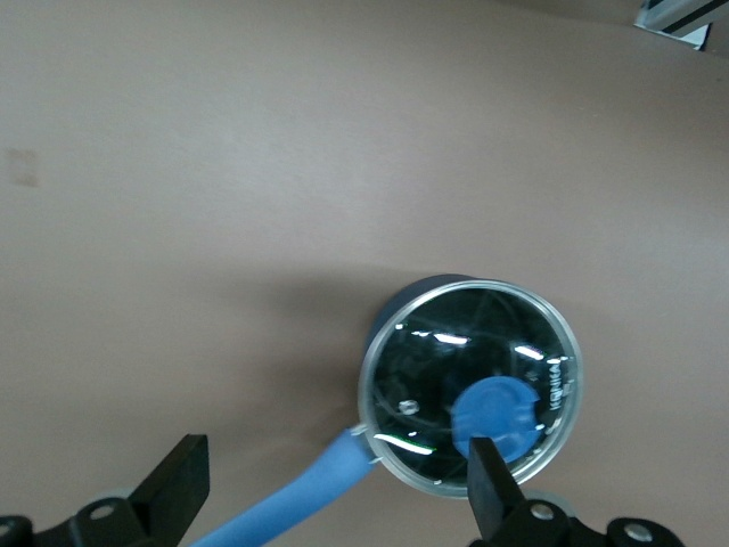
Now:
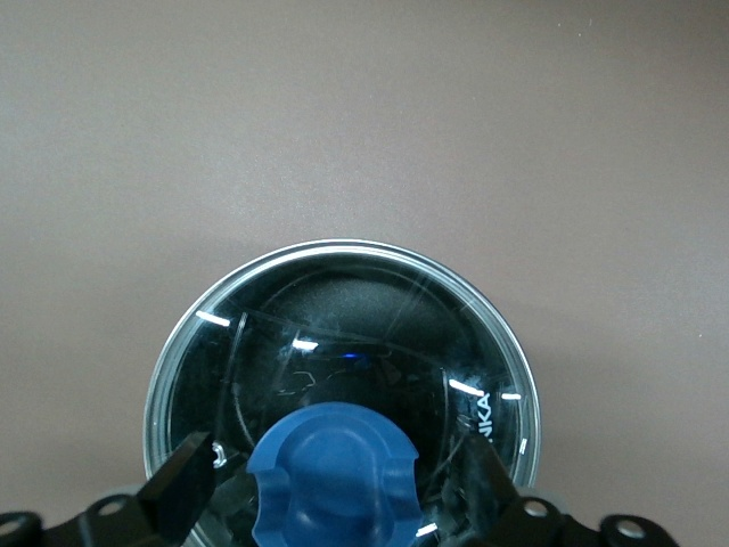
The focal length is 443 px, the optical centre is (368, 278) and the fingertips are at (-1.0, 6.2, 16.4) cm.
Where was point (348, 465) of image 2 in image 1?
[498, 406]
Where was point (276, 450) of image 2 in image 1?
[466, 401]
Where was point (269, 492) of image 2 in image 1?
[462, 422]
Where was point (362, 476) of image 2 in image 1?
[505, 411]
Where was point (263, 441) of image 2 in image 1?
[460, 397]
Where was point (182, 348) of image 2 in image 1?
[384, 344]
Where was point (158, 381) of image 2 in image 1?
[371, 365]
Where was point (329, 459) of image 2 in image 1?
[490, 404]
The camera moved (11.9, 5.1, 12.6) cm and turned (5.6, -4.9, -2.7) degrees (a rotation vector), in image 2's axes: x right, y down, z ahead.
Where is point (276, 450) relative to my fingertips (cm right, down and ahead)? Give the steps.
Same point in image 1: (466, 401)
Lens distortion: small
With the camera's turn undone = (466, 401) rotated by (-5.6, 4.9, 2.7) degrees = (503, 458)
Disparity in x = 503 - 276 = 227 px
Pixels from centre = 503 - 368 = 135 px
Depth = (focal length · move right - pixels from centre · move ahead) / disparity = (443 · 11.9 - 135 · 12.6) / 227 = (5271.7 - 1701) / 227 = 3570.7 / 227 = 15.7 cm
Right of the camera = (x - centre x) · depth / focal length = (276 - 368) · 15.7 / 443 = -3.3 cm
Down from the camera = (y - centre y) · depth / focal length = (450 - 278) · 15.7 / 443 = 6.1 cm
Offset = (right, down, depth) - fingertips = (-3.3, 6.1, 15.7) - (-1.0, 6.2, 16.4) = (-2.3, -0.1, -0.7) cm
Between the fingers? maybe
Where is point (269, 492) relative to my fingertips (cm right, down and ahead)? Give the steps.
Same point in image 1: (462, 422)
Lens distortion: small
With the camera's turn undone = (462, 422) rotated by (-5.6, 4.9, 2.7) degrees = (499, 481)
Disparity in x = 499 - 269 = 230 px
Pixels from centre = 499 - 368 = 131 px
Depth = (focal length · move right - pixels from centre · move ahead) / disparity = (443 · 11.9 - 131 · 12.6) / 230 = (5271.7 - 1650.6) / 230 = 3621.1 / 230 = 15.7 cm
Right of the camera = (x - centre x) · depth / focal length = (269 - 368) · 15.7 / 443 = -3.5 cm
Down from the camera = (y - centre y) · depth / focal length = (492 - 278) · 15.7 / 443 = 7.6 cm
Offset = (right, down, depth) - fingertips = (-3.5, 7.6, 15.7) - (-1.0, 6.2, 16.4) = (-2.5, 1.4, -0.7) cm
Between the fingers? maybe
